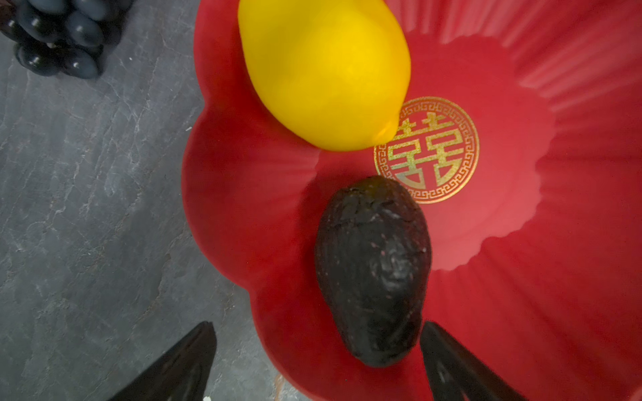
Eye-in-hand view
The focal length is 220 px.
> If the photo were read like a map with north at the top, which of the yellow lemon or the avocado would be further south? Return JSON.
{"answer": "the avocado"}
> Once the picture is rotated 180 degrees, which would have the larger top-origin y pixel value, the avocado or the yellow lemon? Return JSON.
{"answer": "the yellow lemon"}
